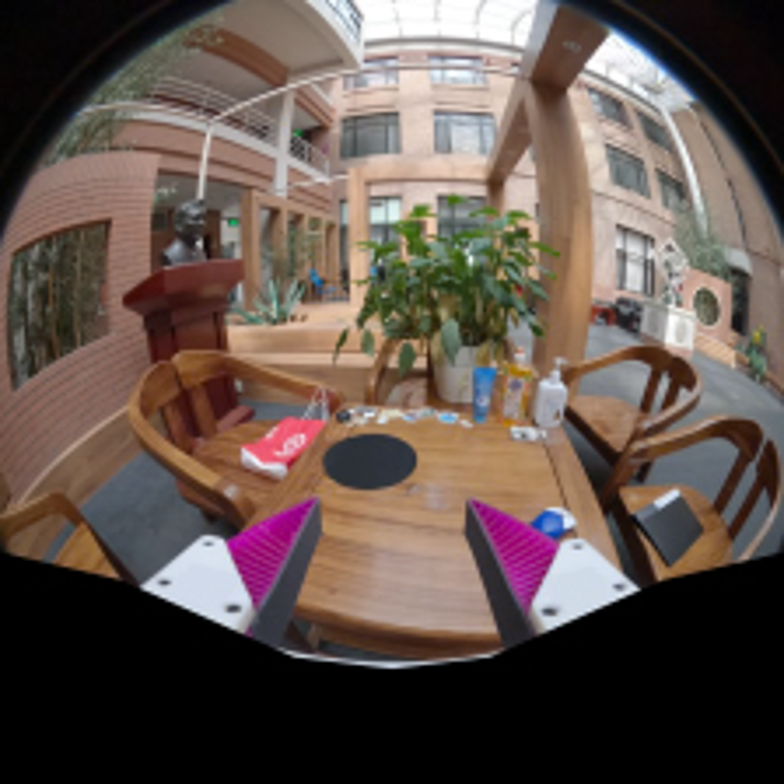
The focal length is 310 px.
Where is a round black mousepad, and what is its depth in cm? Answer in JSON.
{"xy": [372, 460], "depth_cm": 69.3}
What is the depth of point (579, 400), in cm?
134.0
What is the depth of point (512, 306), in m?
1.019
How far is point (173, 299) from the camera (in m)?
1.160
